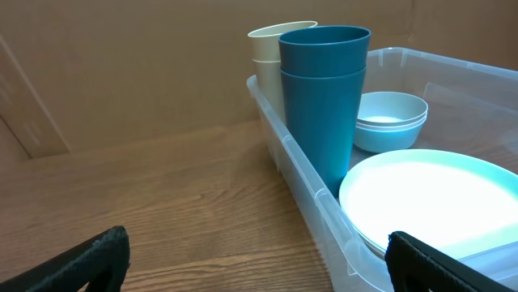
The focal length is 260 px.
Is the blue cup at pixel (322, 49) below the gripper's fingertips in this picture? no
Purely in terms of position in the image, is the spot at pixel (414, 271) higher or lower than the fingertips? lower
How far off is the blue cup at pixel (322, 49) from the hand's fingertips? 185 mm
